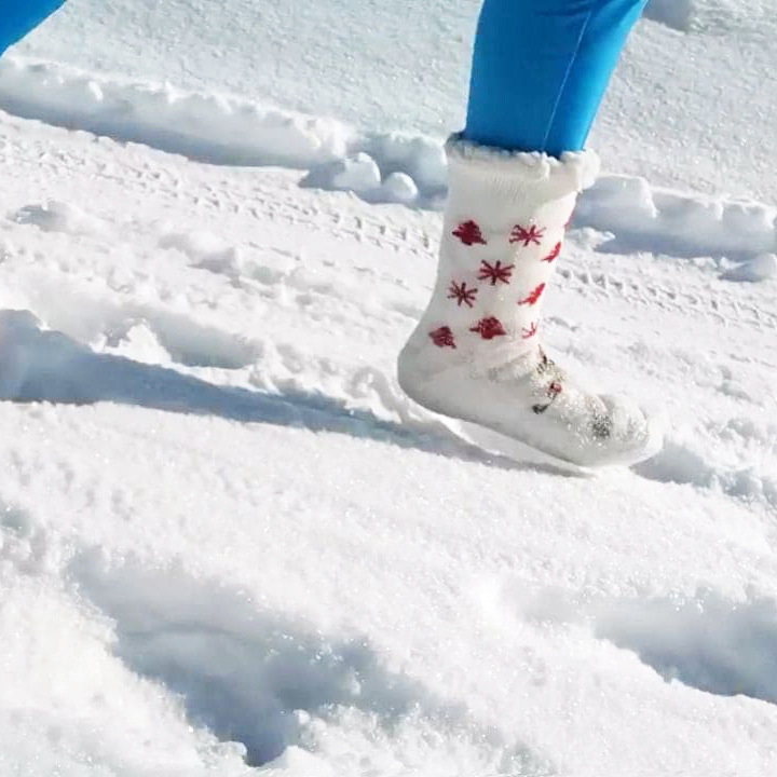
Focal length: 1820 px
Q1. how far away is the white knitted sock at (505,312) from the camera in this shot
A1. 6.1 ft

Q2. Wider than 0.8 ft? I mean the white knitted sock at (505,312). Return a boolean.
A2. False

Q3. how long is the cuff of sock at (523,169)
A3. 0.5 ft

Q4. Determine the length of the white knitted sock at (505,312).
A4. 1.0 ft

